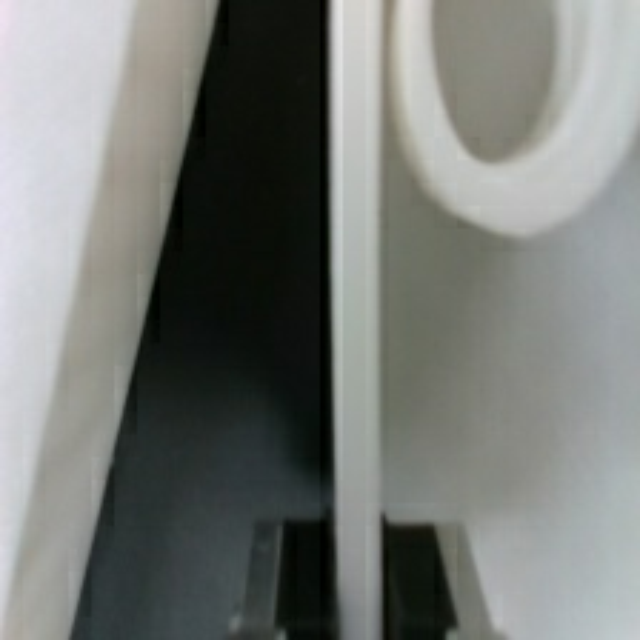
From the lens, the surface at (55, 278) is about 73 millimetres away.
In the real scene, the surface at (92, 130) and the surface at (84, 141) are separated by 2 millimetres, point to point.
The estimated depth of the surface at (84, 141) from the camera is 71 millimetres.
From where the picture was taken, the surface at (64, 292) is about 74 millimetres away.
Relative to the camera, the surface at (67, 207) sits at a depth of 72 millimetres.
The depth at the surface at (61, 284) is 74 millimetres.
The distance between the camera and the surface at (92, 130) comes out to 71 millimetres.
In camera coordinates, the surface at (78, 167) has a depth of 71 millimetres.
